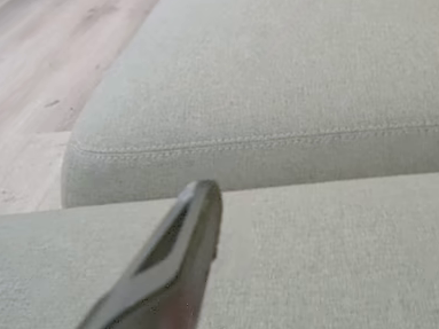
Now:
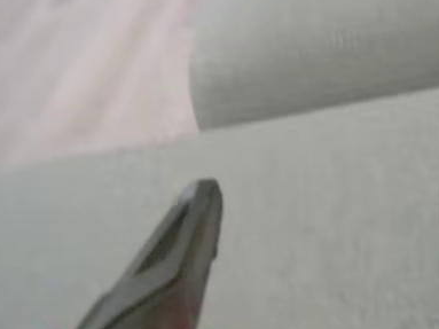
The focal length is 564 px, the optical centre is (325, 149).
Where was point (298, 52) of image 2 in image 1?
[180, 148]
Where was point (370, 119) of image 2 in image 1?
[246, 200]
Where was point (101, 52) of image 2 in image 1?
out of view
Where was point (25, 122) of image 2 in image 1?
out of view
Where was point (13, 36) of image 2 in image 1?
out of view
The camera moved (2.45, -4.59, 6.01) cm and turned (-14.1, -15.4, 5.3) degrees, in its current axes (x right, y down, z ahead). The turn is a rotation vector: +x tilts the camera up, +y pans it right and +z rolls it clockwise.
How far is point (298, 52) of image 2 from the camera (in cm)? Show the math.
In image 1: (180, 148)
Lens distortion: small
Without the rotation = (180, 148) rotated by (14.1, 15.4, -5.3) degrees = (327, 15)
Shift in y = 15 - 52 = -37 px
Pixels from centre = 15 - 149 = -134 px
Depth = (focal length * move down - pixels from centre * move ahead) / shift = (564 * (-4.59) - (-134) * 6.01) / (-37) = (-2588.76 - (-805.34)) / (-37) = -1783.42 / (-37) = 48.2 cm
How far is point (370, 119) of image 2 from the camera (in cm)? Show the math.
In image 1: (246, 200)
Lens distortion: small
Without the rotation = (246, 200) rotated by (14.1, 15.4, -5.3) degrees = (398, 60)
Shift in y = 60 - 119 = -59 px
Pixels from centre = 60 - 149 = -89 px
Depth = (focal length * move down - pixels from centre * move ahead) / shift = (564 * (-4.59) - (-89) * 6.01) / (-59) = (-2588.76 - (-534.89)) / (-59) = -2053.87 / (-59) = 34.8 cm
